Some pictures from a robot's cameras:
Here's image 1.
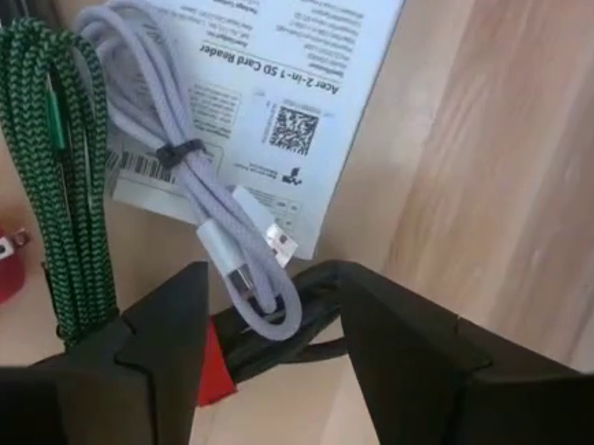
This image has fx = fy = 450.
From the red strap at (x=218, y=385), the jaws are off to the right as seen in the photo.
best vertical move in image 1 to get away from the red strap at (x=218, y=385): up
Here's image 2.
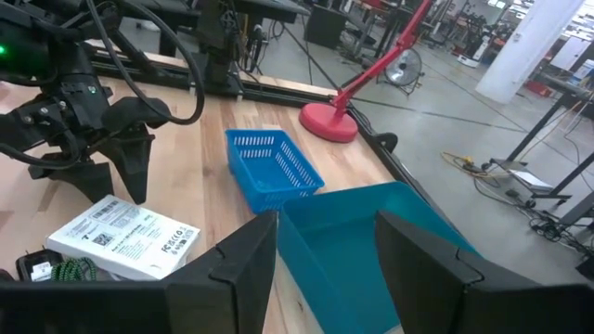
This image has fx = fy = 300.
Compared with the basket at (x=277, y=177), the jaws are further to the right in the image.
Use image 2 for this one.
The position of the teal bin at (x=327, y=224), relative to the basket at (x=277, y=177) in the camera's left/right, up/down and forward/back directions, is 8.2 cm right, 7.0 cm down and 6.5 cm back.
